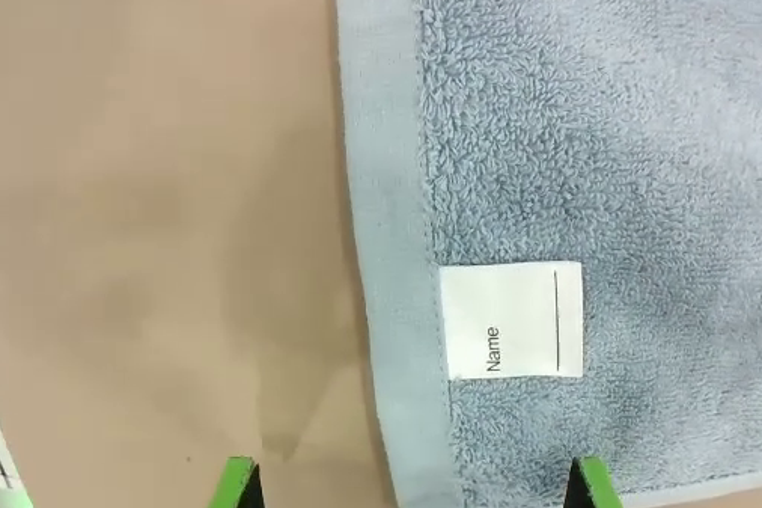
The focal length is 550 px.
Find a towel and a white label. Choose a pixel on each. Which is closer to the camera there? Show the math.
Towel: at (646, 121), depth ≈ 11.2 cm
White label: at (512, 317), depth ≈ 13.4 cm
Comparison: 11.2 < 13.4
Answer: towel
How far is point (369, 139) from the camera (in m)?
0.119
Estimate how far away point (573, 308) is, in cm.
13.2
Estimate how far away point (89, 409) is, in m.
0.156
